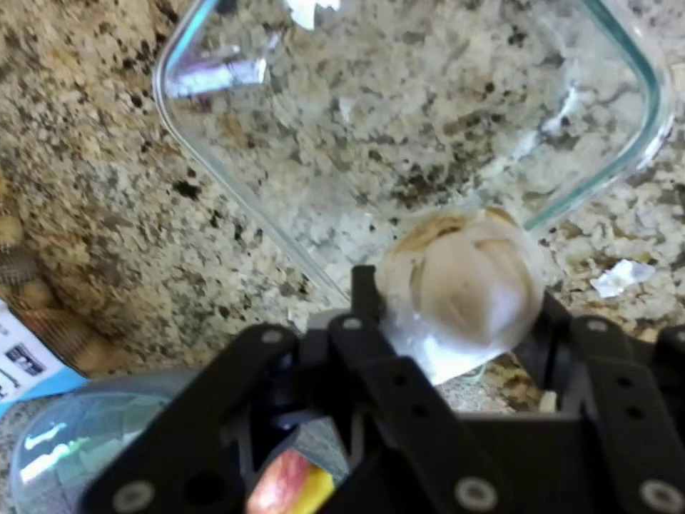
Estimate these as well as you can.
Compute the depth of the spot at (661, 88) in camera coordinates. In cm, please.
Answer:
17.8
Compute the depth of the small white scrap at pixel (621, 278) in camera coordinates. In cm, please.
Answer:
26.7
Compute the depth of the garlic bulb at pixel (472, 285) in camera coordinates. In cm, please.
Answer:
13.5
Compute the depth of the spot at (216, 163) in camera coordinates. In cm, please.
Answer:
25.5
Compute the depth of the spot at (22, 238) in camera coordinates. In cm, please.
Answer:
38.9
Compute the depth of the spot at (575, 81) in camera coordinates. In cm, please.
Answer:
23.6
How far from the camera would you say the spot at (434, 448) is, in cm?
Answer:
7.7
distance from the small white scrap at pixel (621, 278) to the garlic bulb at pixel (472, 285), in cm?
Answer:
17.2
